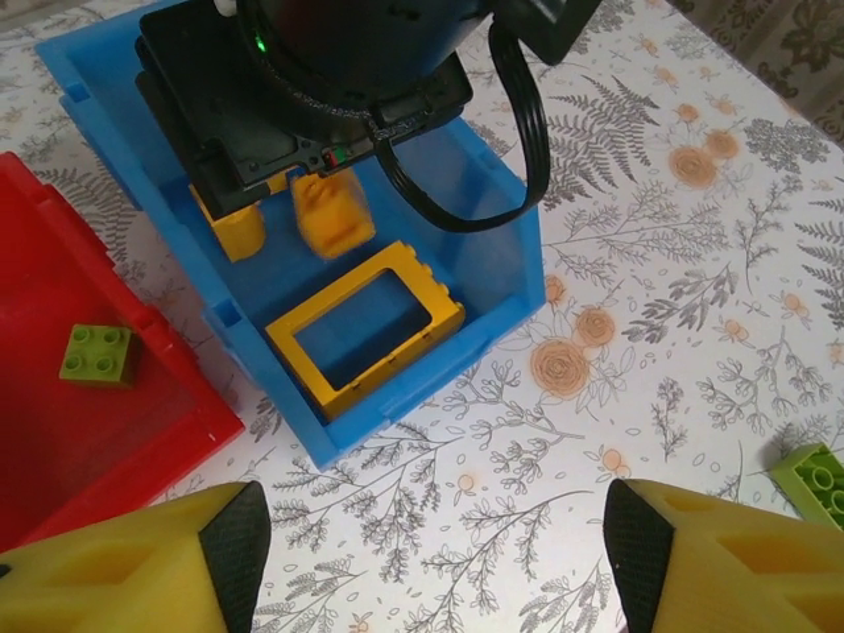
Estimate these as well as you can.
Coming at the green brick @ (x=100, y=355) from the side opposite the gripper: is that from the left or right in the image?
Left.
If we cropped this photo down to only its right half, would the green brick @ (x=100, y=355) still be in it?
No.
